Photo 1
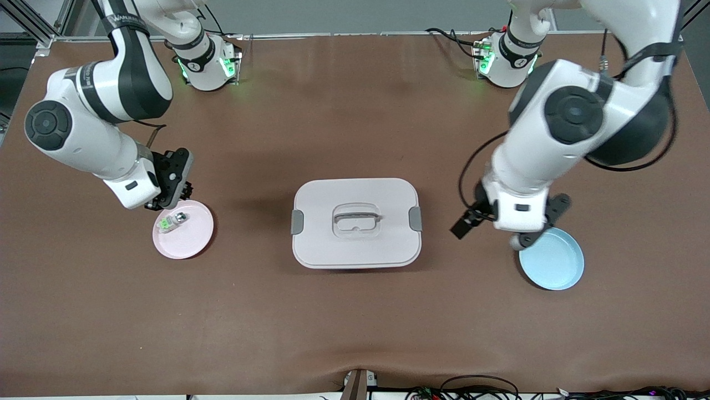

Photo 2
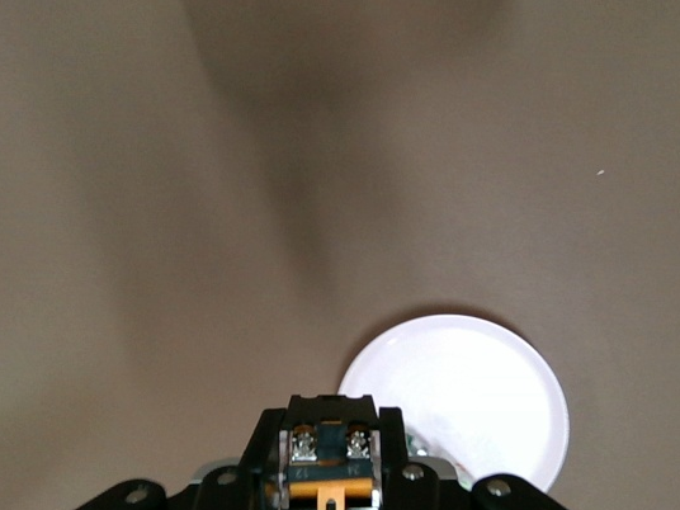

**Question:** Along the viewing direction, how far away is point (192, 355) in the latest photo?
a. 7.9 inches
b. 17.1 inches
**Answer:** b

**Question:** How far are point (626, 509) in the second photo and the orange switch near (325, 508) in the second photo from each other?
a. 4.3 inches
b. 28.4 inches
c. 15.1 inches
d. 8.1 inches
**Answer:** c

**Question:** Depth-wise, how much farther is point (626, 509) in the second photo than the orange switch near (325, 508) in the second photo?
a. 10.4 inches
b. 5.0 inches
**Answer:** a

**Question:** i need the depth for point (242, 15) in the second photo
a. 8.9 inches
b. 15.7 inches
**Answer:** b

